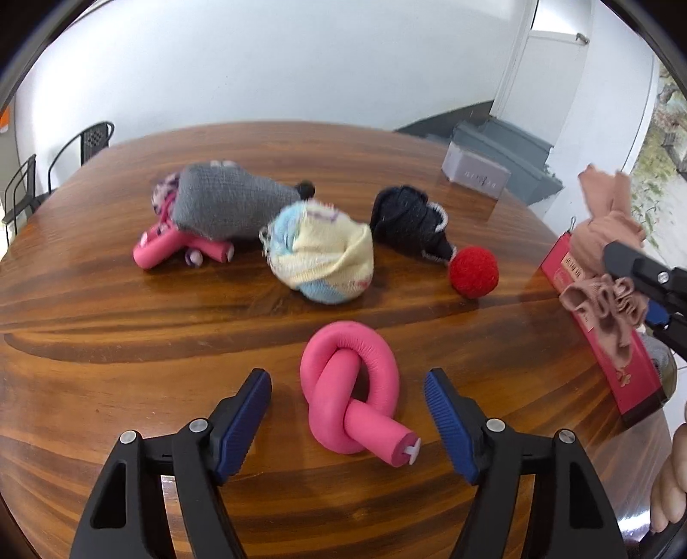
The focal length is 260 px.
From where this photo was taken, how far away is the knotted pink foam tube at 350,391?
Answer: around 0.109 m
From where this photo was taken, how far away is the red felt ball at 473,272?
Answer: around 0.178 m
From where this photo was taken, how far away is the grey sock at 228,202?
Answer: around 0.139 m
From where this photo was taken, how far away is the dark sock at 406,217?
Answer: around 0.189 m
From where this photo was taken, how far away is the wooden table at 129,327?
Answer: around 0.126 m
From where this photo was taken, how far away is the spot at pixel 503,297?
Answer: around 0.211 m
